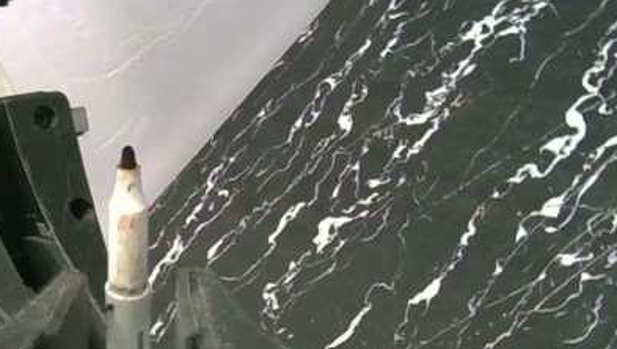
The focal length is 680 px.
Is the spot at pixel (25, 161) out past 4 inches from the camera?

Yes

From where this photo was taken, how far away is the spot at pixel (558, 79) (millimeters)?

630 millimeters

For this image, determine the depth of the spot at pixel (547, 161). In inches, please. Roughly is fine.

23 inches

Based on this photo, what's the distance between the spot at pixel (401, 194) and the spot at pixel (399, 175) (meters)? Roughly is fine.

0.02 meters

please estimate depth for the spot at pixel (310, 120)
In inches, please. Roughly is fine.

30 inches

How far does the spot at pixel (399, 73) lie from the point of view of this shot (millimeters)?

741 millimeters

